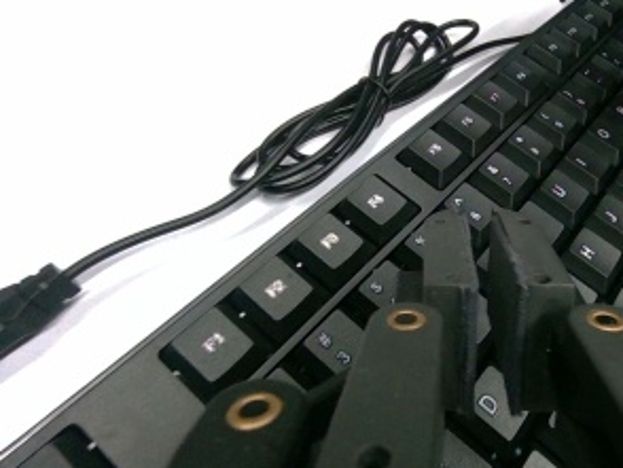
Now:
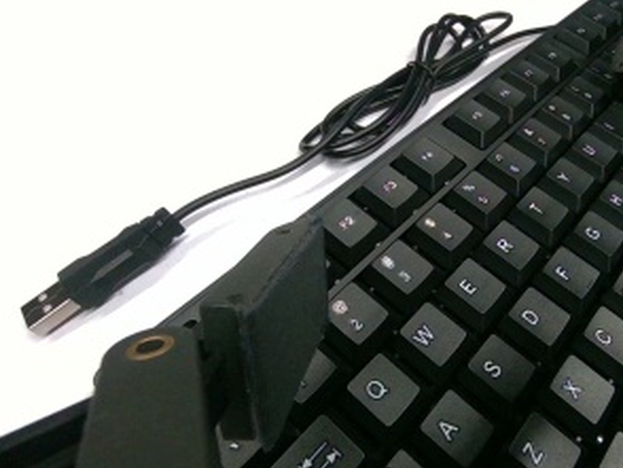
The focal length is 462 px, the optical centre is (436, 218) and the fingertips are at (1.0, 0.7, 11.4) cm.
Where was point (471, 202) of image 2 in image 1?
[424, 258]
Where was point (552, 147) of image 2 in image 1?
[518, 187]
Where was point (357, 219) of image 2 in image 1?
[288, 283]
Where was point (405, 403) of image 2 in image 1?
out of view
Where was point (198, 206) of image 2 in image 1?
[98, 259]
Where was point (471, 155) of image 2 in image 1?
[427, 198]
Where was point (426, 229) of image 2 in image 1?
[371, 295]
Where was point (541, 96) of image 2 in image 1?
[507, 125]
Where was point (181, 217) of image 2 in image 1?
[75, 274]
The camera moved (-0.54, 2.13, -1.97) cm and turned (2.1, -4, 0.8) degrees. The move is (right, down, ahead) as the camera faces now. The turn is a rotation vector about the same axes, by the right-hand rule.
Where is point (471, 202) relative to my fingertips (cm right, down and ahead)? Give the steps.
Match in image 1: (424, 258)
Lens distortion: small
Without the rotation = (424, 258) rotated by (-2.1, 4, -0.8) degrees = (457, 275)
Disparity in y = 275 − 202 = 73 px
Pixels from centre = 275 − 218 = 57 px
Depth = (focal length × move down − pixels from centre × move ahead) ÷ disparity = (462 × 2.13 − 57 × (-1.97)) ÷ 73 = (984.06 − (-112.29)) ÷ 73 = 1096.35 ÷ 73 = 15.0 cm
Right of the camera = (x − centre x) × depth ÷ focal length = (471 − 436) × 15.0 ÷ 462 = 1.1 cm
Down from the camera = (y − centre y) × depth ÷ focal length = (202 − 218) × 15.0 ÷ 462 = -0.5 cm
Offset = (right, down, depth) − fingertips = (1.1, -0.5, 15.0) − (1.0, 0.7, 11.4) = (0.1, -1.2, 3.6) cm
Would the fingertips close on that exact spot? no
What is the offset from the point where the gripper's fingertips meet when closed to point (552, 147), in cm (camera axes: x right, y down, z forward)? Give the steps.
Match in image 1: (518, 187)
Lens distortion: small
Without the rotation = (518, 187) rotated by (-2.1, 4, -0.8) degrees = (551, 202)
Disparity in y = 202 − 147 = 55 px
Pixels from centre = 202 − 218 = -16 px
Depth = (focal length × move down − pixels from centre × move ahead) ÷ disparity = (462 × 2.13 − (-16) × (-1.97)) ÷ 55 = (984.06 − 31.52) ÷ 55 = 952.54 ÷ 55 = 17.3 cm
Right of the camera = (x − centre x) × depth ÷ focal length = (552 − 436) × 17.3 ÷ 462 = 4.3 cm
Down from the camera = (y − centre y) × depth ÷ focal length = (147 − 218) × 17.3 ÷ 462 = -2.7 cm
Offset = (right, down, depth) − fingertips = (4.3, -2.7, 17.3) − (1.0, 0.7, 11.4) = (3.3, -3.4, 5.9) cm
Would the fingertips close on that exact spot? no
